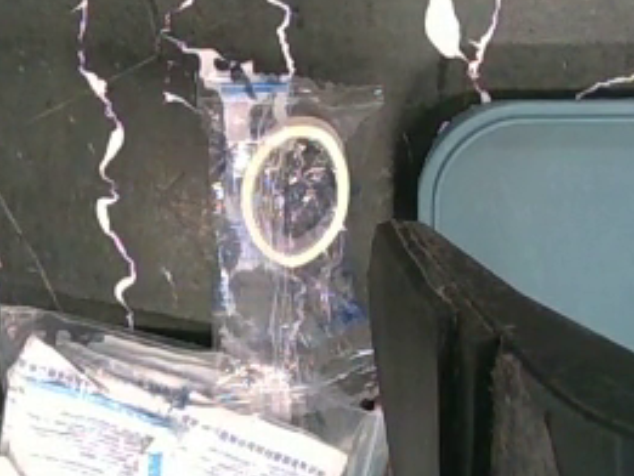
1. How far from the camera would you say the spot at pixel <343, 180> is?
24.5 cm
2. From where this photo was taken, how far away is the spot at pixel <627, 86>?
25.1 cm
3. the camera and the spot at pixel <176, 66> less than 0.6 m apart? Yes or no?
yes
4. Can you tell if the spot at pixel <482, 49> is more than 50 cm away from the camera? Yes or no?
no
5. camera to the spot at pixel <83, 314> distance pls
27.0 cm
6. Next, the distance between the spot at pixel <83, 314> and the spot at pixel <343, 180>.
8.5 cm
